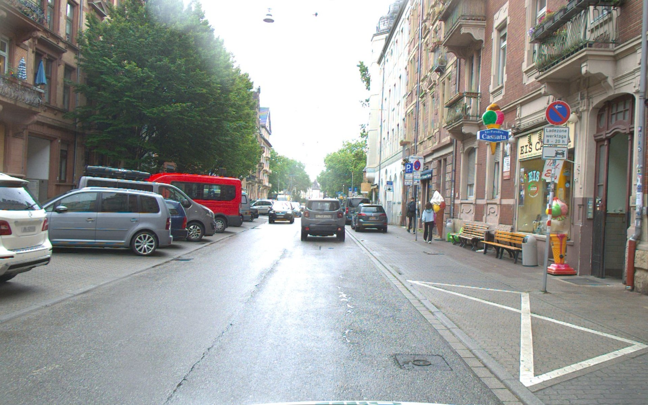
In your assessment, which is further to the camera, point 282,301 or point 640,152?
point 640,152

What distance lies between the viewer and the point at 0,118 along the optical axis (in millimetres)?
23676

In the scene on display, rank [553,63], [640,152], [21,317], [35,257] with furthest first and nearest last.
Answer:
[553,63], [640,152], [35,257], [21,317]

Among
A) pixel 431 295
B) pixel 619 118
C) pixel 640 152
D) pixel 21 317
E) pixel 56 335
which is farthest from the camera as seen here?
pixel 619 118

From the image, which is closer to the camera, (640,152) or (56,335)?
(56,335)

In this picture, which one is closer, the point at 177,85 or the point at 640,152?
the point at 640,152

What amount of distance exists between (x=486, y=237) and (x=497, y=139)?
3.13 meters

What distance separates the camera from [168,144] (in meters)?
31.5

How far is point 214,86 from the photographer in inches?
1105

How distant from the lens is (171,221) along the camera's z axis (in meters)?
14.8

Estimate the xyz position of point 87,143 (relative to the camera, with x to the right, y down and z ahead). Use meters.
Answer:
(-13.02, -2.84, 29.38)

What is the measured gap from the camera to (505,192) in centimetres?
1741

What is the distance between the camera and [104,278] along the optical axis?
10.4 metres

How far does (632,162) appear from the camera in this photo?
10.6 metres

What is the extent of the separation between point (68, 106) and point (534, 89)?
26092 mm

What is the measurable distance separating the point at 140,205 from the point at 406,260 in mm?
7179

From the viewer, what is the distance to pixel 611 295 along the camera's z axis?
9164mm

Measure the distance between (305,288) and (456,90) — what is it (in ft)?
54.4

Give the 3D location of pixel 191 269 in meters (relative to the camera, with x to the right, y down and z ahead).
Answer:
(-3.05, 1.49, 12.09)

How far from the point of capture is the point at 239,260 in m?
13.8

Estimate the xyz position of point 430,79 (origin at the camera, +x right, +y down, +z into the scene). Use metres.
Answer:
(5.53, -6.25, 29.80)

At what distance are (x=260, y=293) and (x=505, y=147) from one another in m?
11.3

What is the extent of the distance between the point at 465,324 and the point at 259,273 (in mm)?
5628
